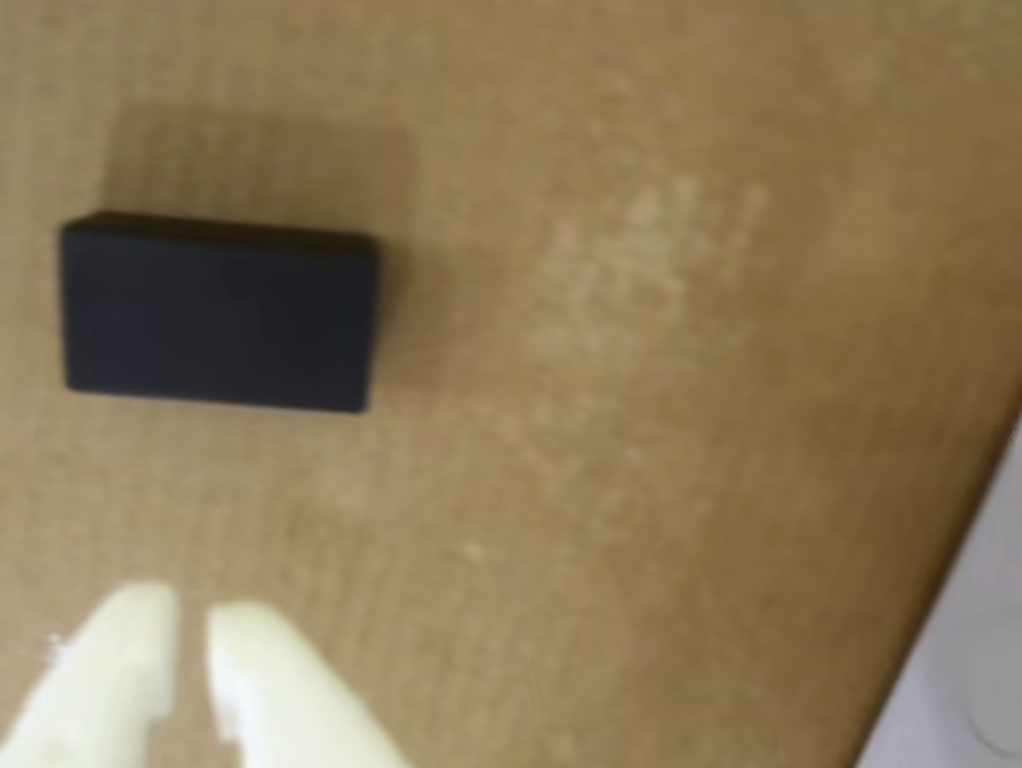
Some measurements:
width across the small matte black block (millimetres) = 20
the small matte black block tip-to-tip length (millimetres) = 34
